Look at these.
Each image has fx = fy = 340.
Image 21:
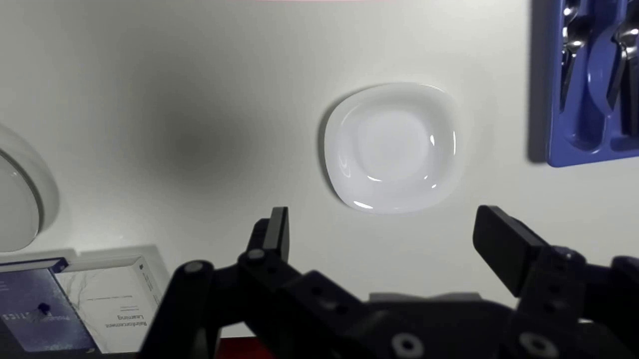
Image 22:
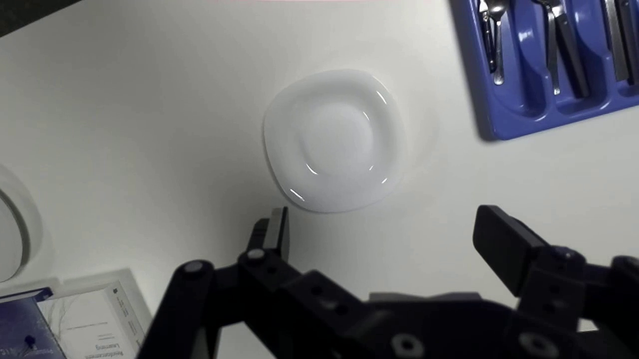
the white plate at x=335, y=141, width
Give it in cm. 22.5 centimeters
